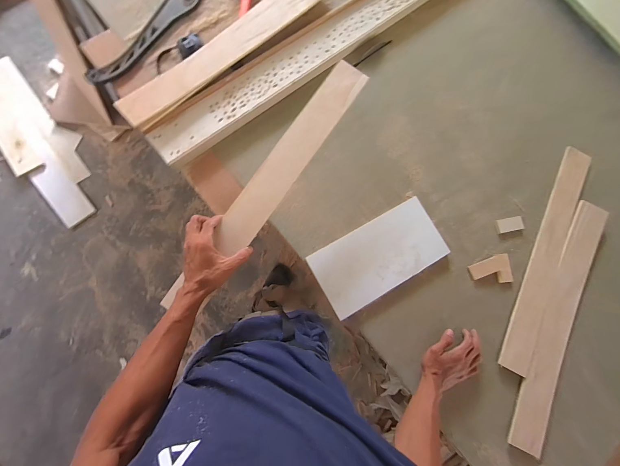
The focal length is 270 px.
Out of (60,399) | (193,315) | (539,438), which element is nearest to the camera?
(193,315)

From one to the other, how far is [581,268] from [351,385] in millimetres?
1092

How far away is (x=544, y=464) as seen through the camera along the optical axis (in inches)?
24.24

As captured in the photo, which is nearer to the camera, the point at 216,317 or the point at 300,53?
the point at 300,53

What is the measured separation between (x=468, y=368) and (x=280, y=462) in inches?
20.96

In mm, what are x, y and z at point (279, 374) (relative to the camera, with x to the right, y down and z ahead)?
(-42, 197, 381)

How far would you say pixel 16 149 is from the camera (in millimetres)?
1368

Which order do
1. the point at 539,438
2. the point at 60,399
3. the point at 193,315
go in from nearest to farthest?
the point at 193,315, the point at 539,438, the point at 60,399

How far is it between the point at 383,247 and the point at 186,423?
503 mm

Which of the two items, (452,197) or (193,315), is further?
(452,197)

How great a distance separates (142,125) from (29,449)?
5.073 feet

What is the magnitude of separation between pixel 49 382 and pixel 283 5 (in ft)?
5.794

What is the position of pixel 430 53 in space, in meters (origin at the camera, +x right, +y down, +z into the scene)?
(0.338, -0.506, 0.767)

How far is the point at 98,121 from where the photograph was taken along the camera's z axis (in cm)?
146.2

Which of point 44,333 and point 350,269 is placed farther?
point 44,333

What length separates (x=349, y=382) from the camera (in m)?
1.391

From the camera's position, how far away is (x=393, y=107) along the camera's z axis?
2.446ft

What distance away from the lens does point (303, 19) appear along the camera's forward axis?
723 millimetres

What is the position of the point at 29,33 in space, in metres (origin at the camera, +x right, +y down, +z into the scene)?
(-1.560, -1.110, 1.515)

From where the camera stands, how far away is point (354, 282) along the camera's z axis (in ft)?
2.085

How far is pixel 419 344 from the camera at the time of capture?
2.146ft

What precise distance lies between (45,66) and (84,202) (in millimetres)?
834

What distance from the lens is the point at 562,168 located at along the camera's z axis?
29.52 inches
